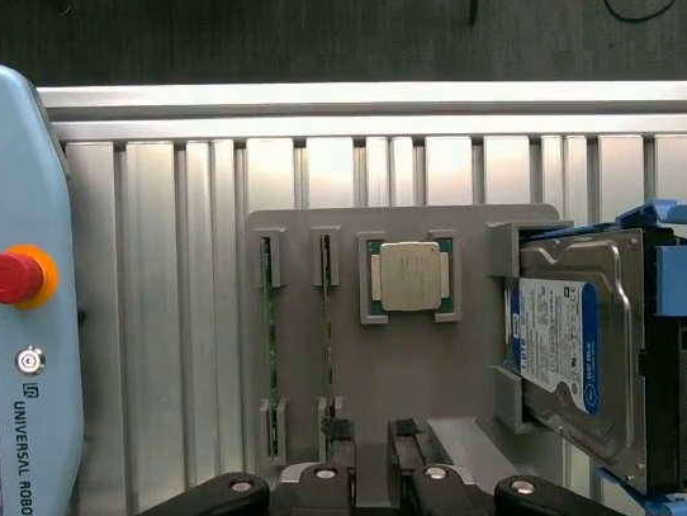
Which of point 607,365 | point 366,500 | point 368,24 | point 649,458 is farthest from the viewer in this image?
point 368,24

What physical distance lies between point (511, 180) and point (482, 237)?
46 millimetres

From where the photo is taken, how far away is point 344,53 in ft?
3.955

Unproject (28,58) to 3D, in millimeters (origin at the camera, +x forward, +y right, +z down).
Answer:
(1183, -736, -465)

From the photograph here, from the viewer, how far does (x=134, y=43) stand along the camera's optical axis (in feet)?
3.906

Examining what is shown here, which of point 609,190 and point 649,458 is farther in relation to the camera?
point 609,190

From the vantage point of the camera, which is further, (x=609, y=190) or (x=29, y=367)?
(x=609, y=190)

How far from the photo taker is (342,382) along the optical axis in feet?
1.069

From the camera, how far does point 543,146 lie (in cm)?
34.2

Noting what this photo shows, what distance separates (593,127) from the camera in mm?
342

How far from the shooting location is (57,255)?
0.294m

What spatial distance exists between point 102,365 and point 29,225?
101 millimetres

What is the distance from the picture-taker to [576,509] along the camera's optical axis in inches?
3.52

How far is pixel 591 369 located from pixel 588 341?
12 mm

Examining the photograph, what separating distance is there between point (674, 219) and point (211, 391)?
0.280 m

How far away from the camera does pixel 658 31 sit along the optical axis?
1.245 metres

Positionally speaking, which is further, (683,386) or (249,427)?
(249,427)

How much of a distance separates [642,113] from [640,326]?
9.09 inches

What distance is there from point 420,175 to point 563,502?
27.1cm

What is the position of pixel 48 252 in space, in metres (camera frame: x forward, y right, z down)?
(0.293, -0.173, -0.003)

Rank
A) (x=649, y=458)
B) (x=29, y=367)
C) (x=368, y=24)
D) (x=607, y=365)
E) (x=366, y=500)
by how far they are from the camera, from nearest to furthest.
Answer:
(x=649, y=458), (x=607, y=365), (x=29, y=367), (x=366, y=500), (x=368, y=24)

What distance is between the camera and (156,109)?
0.336 meters

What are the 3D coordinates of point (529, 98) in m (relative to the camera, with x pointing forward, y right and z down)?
(0.341, 0.127, -0.109)
